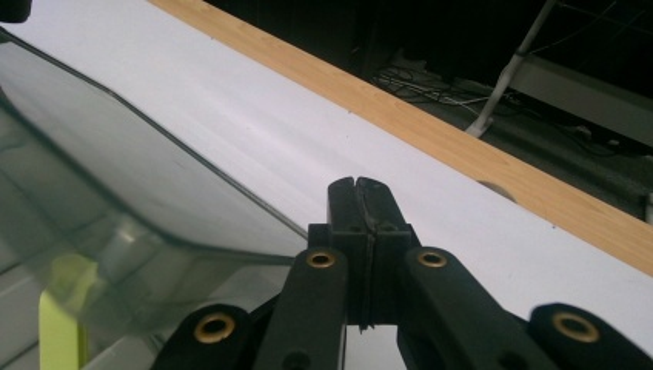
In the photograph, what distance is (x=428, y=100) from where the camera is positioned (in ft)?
5.632

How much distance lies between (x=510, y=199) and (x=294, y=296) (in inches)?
11.86

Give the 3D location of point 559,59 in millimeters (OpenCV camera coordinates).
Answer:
(1018, -550, 1438)

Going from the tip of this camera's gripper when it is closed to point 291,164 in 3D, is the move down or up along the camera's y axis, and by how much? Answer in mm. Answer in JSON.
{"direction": "up", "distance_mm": 26}

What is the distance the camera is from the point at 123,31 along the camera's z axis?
1.224 feet

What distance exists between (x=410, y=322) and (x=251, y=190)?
0.185m

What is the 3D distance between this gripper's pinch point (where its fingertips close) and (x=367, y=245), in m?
0.032

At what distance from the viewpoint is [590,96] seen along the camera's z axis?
129.1 cm

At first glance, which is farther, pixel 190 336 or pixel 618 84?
pixel 618 84

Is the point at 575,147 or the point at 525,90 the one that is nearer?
the point at 525,90

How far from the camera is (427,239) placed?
23.4 centimetres

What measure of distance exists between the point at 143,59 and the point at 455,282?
1.238 feet

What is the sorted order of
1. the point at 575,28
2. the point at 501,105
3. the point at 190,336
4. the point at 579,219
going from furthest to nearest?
the point at 501,105 > the point at 575,28 > the point at 579,219 > the point at 190,336

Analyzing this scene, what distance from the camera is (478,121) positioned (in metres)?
1.529

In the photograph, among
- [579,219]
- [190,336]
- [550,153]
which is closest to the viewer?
[190,336]

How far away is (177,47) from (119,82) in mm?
90

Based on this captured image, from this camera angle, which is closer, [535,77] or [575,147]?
[535,77]

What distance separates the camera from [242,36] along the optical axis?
456 mm

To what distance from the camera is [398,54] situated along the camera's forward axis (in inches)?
79.09

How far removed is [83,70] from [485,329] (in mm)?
384

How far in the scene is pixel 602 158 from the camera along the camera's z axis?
1596 millimetres

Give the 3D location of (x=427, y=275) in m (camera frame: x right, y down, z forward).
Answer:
(0.021, 0.018, 0.067)

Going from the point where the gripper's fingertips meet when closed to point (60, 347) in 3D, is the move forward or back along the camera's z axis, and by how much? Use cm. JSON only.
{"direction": "forward", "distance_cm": 1.9}

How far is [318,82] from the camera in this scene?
0.400 meters

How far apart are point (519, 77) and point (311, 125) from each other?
1.416 meters

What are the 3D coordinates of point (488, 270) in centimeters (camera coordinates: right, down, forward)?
(11.0, 5.7, 22.4)

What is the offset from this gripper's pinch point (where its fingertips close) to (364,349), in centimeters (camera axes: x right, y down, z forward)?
(1.2, 7.8, 6.4)
